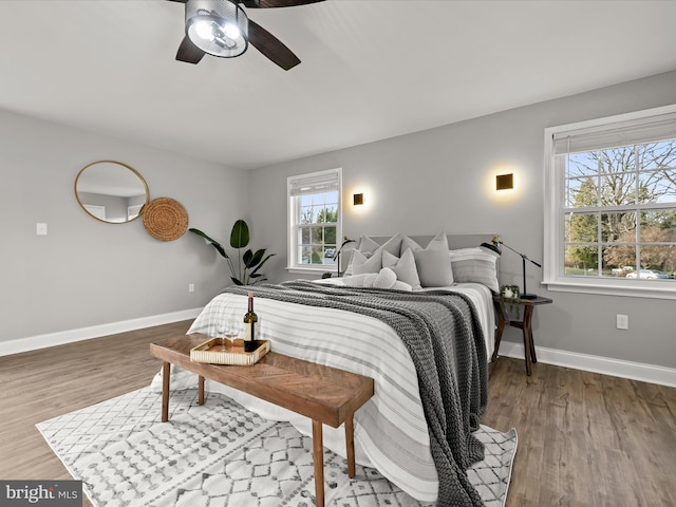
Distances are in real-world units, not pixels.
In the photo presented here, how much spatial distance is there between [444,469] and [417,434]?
157mm

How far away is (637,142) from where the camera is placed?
2.67 m

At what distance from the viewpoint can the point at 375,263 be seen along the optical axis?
316cm

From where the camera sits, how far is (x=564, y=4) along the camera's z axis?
6.08 feet

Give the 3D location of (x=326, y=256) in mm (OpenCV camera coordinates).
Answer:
(-163, 39, 4832)

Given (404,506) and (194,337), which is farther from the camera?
(194,337)

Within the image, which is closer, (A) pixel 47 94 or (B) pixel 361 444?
(B) pixel 361 444

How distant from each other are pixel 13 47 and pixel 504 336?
4.54m

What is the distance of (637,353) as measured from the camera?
8.72 feet

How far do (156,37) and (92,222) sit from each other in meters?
2.74

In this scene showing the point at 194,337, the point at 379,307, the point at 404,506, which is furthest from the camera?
the point at 194,337

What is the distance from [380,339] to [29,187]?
13.4ft

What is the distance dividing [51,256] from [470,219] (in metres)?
4.57

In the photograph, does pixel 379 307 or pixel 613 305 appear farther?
pixel 613 305

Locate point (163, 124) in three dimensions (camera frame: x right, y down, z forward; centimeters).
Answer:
(-192, -142, 361)

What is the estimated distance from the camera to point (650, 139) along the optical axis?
2.62m

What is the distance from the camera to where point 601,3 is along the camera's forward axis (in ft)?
6.03

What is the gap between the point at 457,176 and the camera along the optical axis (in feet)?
11.6

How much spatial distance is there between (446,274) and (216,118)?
2809mm

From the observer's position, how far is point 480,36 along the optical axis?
2.11m

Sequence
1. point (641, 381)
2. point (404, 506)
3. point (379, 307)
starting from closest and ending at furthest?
point (404, 506), point (379, 307), point (641, 381)

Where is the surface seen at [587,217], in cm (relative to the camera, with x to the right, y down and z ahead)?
(227, -33, 299)

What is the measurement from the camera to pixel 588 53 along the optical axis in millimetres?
2293
